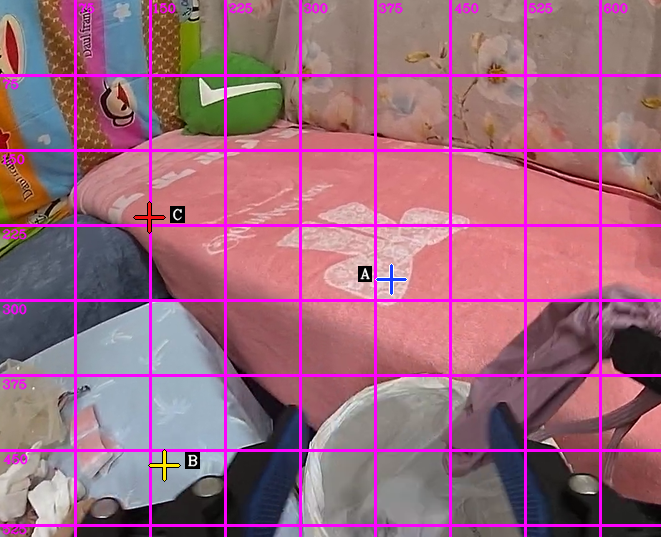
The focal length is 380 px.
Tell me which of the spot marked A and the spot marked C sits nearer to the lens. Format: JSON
{"result": "spot marked A"}
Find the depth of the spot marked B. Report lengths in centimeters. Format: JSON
{"result_cm": 31.6}
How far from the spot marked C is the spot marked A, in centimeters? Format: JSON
{"result_cm": 50.1}
